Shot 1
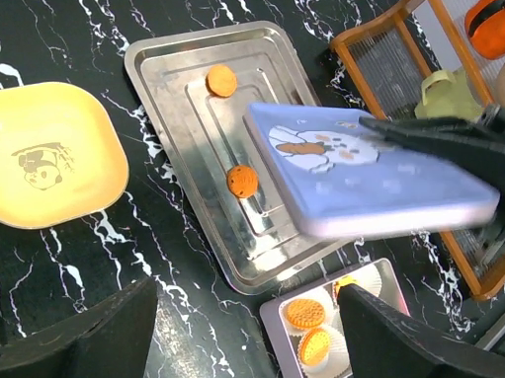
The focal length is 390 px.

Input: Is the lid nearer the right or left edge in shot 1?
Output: right
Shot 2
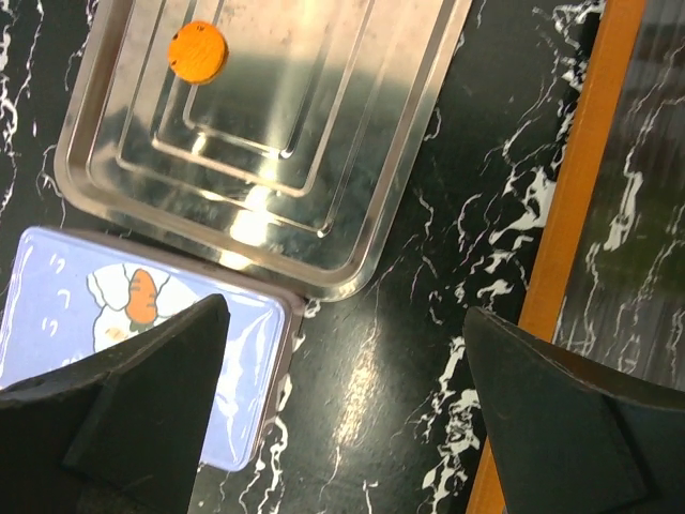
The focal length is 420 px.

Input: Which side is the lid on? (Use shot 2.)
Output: left
